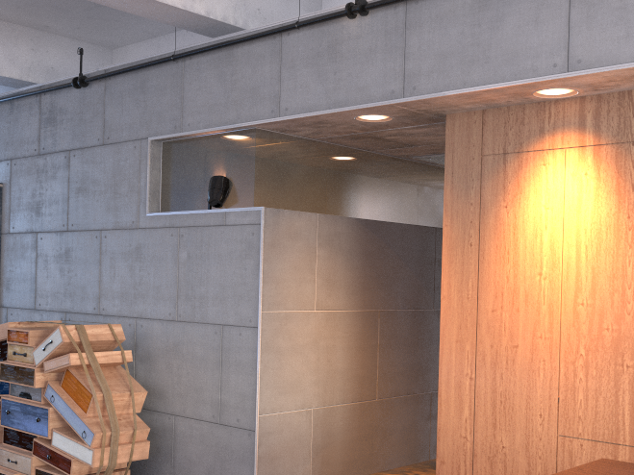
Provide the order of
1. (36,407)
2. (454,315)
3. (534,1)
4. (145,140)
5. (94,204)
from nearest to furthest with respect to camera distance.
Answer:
(534,1) < (454,315) < (36,407) < (145,140) < (94,204)

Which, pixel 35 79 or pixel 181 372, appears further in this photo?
pixel 35 79

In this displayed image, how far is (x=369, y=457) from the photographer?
258 inches

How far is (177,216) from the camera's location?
631cm

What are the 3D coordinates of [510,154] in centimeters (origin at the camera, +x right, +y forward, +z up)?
(113, 506, 48)

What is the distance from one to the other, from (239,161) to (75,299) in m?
2.14

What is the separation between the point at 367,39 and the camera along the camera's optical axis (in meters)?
5.20

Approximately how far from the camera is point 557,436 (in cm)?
476

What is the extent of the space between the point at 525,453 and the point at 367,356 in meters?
1.89

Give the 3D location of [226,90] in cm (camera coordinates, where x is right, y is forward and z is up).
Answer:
(-64, 602, 102)

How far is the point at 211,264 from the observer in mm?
6032

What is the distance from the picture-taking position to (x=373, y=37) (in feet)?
17.0

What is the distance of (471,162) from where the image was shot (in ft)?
17.2

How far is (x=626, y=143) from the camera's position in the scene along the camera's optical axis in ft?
15.1

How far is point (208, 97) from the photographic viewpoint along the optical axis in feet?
20.2

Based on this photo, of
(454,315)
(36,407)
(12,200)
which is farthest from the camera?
(12,200)

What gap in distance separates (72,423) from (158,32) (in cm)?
398

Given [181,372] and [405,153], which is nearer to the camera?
[181,372]

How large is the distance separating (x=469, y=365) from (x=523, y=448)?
1.91 ft

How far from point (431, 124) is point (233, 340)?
1982 millimetres

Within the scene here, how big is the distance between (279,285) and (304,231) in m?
0.45

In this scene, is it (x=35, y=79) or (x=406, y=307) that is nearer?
(x=406, y=307)

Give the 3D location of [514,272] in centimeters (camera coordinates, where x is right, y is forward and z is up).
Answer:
(115, 499, -21)
